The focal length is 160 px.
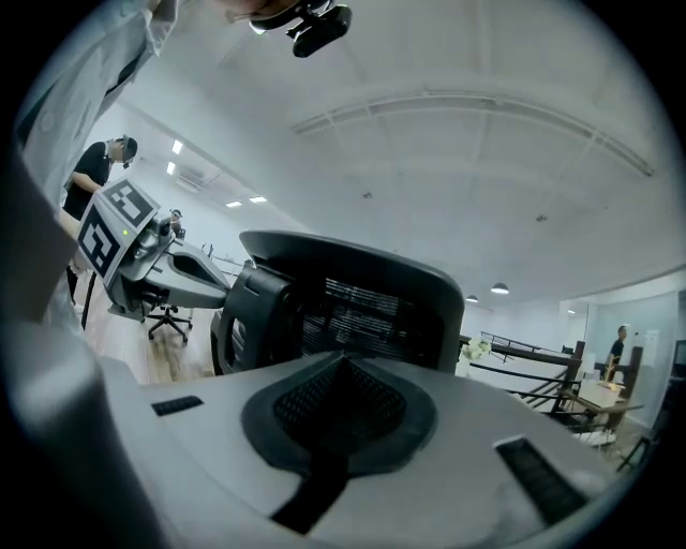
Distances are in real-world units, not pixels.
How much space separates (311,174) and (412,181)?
6.310 ft

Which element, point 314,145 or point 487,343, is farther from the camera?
point 314,145

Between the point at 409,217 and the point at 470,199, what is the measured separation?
1359 millimetres

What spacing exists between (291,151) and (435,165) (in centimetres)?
244.5

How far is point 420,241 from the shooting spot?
4.182 meters

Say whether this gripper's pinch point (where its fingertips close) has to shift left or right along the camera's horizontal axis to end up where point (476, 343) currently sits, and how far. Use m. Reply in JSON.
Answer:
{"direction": "right", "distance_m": 0.780}

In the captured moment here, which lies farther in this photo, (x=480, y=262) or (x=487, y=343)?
(x=480, y=262)

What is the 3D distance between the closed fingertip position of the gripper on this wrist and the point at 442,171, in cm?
318.1

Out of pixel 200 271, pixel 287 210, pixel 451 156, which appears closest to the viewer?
pixel 200 271

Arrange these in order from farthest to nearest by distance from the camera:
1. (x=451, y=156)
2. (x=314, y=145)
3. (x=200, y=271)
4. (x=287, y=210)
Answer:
(x=287, y=210), (x=314, y=145), (x=451, y=156), (x=200, y=271)

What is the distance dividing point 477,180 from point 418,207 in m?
1.294

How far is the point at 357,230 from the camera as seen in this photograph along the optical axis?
4.574m

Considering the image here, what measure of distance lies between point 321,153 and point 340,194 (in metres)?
1.072

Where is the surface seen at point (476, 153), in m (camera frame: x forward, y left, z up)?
(1.646, -1.950, 1.750)

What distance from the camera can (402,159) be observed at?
227.3 cm

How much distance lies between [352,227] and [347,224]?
0.214 meters

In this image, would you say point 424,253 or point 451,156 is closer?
point 451,156

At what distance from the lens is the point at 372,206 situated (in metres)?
3.580

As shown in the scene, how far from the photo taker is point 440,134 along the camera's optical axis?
5.420 feet

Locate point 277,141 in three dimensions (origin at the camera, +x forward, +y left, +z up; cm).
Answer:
(207.7, 108.4, 213.5)

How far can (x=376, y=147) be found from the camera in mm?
2210

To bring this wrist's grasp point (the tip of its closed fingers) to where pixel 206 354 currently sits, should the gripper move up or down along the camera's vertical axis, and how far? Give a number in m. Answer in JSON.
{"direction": "down", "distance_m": 0.814}

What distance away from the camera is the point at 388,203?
3.324 metres

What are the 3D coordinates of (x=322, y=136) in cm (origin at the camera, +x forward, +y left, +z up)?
(223.1, 36.8, 228.7)

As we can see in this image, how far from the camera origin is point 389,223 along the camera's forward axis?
12.977 feet

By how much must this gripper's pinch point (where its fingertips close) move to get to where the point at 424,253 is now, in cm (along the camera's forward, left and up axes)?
(453.7, -249.8, 64.0)

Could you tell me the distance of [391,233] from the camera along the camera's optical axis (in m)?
4.290
